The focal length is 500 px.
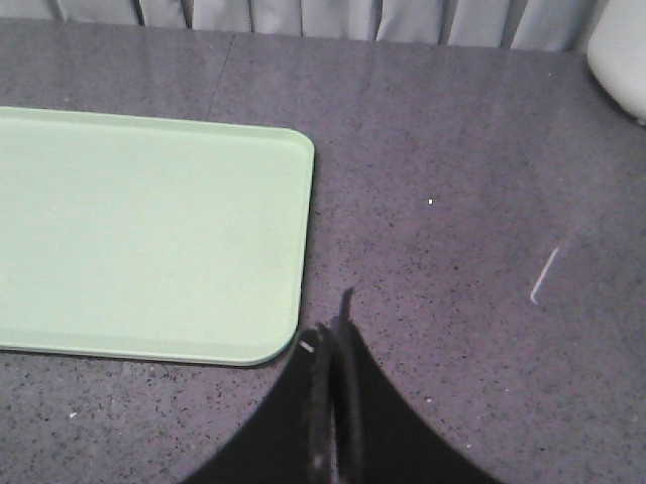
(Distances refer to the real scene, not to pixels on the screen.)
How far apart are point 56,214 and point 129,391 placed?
177mm

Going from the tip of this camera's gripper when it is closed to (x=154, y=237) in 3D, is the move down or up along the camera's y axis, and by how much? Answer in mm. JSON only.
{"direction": "up", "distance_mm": 26}

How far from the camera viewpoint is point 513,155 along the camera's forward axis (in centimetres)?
50.9

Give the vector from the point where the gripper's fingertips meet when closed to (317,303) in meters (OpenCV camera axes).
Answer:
(-0.005, 0.022, 0.252)

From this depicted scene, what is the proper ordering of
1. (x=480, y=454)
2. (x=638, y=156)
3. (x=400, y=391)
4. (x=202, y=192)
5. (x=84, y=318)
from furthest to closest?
1. (x=638, y=156)
2. (x=202, y=192)
3. (x=84, y=318)
4. (x=400, y=391)
5. (x=480, y=454)

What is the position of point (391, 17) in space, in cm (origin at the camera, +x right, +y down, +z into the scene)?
(9.2, -27.6, 64.9)

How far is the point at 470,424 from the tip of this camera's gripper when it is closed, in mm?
234

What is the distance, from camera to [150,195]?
1.421 feet

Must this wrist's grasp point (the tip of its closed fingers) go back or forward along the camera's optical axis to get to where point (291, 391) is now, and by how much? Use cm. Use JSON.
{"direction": "back", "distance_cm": 3.2}

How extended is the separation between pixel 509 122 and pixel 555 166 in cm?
8.0

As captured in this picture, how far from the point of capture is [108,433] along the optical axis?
297 millimetres

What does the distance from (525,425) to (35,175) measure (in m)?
0.432

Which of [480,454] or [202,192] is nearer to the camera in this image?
[480,454]

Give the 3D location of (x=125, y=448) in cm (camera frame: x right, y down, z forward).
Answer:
(-11.3, 12.7, 29.1)

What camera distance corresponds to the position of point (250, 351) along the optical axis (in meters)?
0.331

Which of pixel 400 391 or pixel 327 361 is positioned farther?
pixel 400 391

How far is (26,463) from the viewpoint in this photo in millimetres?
282

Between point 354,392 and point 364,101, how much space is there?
51.4 centimetres

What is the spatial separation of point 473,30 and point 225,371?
1.818 ft

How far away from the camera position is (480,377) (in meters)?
0.334

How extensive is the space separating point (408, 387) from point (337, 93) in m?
0.362

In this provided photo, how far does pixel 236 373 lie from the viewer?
0.326 m

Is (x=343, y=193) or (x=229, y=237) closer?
(x=229, y=237)

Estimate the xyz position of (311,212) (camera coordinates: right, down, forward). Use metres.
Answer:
(-0.008, -0.016, 0.435)

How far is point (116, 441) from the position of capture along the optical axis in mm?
294

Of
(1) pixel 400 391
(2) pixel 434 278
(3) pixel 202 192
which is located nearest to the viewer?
(1) pixel 400 391

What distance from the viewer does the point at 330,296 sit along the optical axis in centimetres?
37.3
